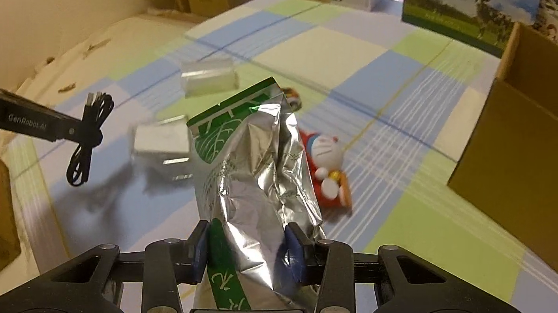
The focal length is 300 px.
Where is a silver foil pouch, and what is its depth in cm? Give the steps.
Location: (249, 165)
Edge pixels: (196, 197), (313, 193)
Span in pixels = √((313 − 196)² + (197 − 193)²) = 117 px
Actual span ≈ 5.7 cm
Distance = focal length × actual span ÷ span in pixels = 300 × 5.7 ÷ 117 = 14.6 cm
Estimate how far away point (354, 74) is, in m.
0.383
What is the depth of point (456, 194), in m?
0.234
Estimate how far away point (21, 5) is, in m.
1.070
